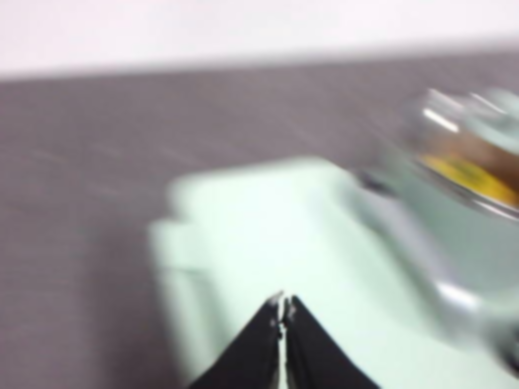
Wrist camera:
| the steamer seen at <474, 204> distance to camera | 12.4 inches |
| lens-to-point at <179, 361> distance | 14.0 inches |
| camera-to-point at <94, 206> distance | 18.8 inches |
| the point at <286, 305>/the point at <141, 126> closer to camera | The point at <286, 305> |
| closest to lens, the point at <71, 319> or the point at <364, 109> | The point at <71, 319> |
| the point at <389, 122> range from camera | 25.7 inches |
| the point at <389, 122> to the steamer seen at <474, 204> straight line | 14.1 inches |
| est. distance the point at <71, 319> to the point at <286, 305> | 12.4 inches |
